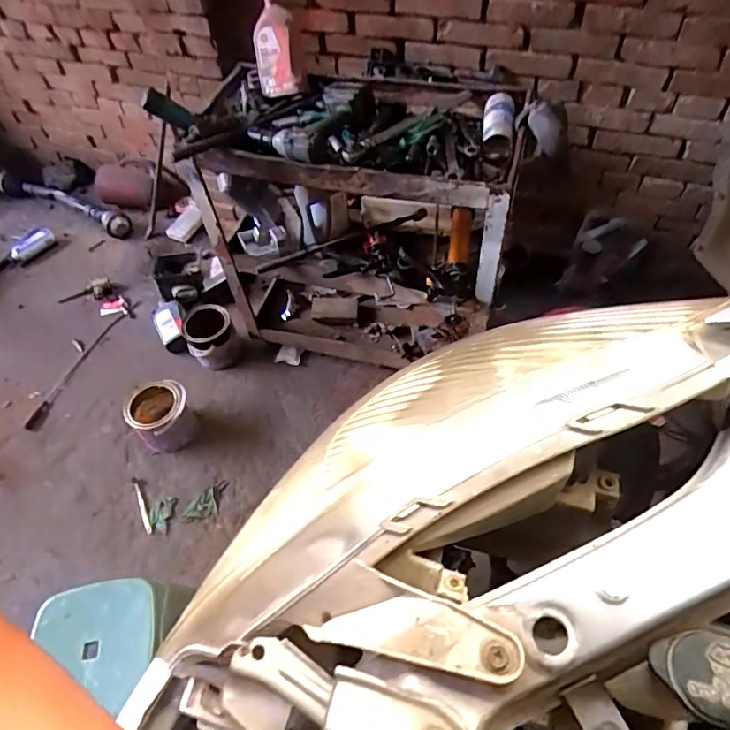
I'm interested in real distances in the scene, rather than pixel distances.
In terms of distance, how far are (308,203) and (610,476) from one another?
3.727 feet

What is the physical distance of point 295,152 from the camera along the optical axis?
1056 mm

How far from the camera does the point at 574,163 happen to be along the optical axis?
1549 mm

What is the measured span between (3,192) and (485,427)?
270.5cm

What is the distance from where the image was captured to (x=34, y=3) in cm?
171.1

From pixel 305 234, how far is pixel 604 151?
2.929ft

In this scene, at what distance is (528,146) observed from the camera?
104.1 centimetres

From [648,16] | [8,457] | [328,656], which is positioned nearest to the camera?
[328,656]

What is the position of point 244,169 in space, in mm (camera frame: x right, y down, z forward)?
(-263, -427, 1127)

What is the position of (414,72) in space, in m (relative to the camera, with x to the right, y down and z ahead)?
(0.133, -0.796, 1.405)

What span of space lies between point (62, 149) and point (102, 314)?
823mm

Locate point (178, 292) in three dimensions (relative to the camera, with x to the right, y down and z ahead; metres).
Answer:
(-0.678, -0.266, 1.885)

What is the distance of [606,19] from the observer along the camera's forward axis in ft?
4.003

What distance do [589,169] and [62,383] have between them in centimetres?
182.1

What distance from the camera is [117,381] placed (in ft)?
5.648

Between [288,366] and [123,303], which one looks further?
[123,303]

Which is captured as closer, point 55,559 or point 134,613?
point 134,613

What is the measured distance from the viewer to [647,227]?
1.604 meters

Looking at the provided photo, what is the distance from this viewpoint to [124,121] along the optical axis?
2038mm

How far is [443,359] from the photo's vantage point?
1.321 ft

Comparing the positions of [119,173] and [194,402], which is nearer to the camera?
[194,402]

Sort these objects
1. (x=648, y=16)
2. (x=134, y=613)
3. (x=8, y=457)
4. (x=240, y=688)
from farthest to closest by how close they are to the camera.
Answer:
1. (x=8, y=457)
2. (x=648, y=16)
3. (x=134, y=613)
4. (x=240, y=688)

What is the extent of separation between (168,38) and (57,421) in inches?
49.98
